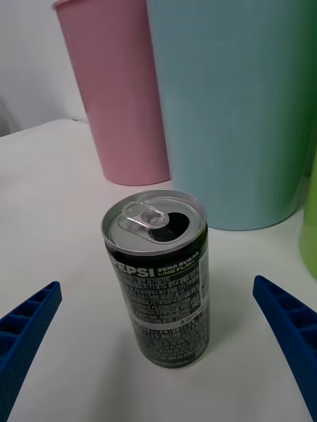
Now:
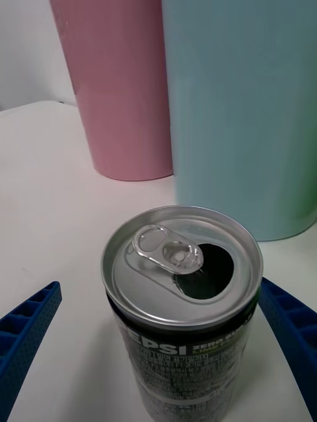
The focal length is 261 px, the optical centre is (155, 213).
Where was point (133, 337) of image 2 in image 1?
[121, 268]
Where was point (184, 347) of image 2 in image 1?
[152, 270]
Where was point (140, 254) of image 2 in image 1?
[127, 218]
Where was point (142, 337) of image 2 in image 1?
[126, 266]
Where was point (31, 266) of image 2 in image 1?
[51, 256]
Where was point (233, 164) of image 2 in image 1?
[213, 163]
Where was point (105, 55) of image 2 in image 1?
[109, 80]
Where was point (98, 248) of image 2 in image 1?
hidden
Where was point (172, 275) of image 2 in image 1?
[148, 231]
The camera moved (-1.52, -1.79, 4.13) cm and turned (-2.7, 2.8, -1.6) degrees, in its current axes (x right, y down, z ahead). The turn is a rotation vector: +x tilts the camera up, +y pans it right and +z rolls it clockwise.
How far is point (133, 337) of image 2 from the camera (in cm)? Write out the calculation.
In image 1: (121, 268)
Lens distortion: small
With the camera's turn undone = (121, 268) rotated by (2.7, -2.8, 1.6) degrees = (107, 254)
Disparity in y = 254 - 337 = -83 px
Pixels from centre = 254 - 213 = 41 px
Depth = (focal length * move down - pixels from centre * move ahead) / disparity = (261 * (-1.79) - 41 * 4.13) / (-83) = (-467.19 - 169.33) / (-83) = -636.52 / (-83) = 7.7 cm
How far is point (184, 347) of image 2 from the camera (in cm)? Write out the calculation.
In image 1: (152, 270)
Lens distortion: small
With the camera's turn undone = (152, 270) rotated by (2.7, -2.8, 1.6) degrees = (138, 257)
Disparity in y = 257 - 347 = -90 px
Pixels from centre = 257 - 213 = 44 px
Depth = (focal length * move down - pixels from centre * move ahead) / disparity = (261 * (-1.79) - 44 * 4.13) / (-90) = (-467.19 - 181.72) / (-90) = -648.91 / (-90) = 7.2 cm
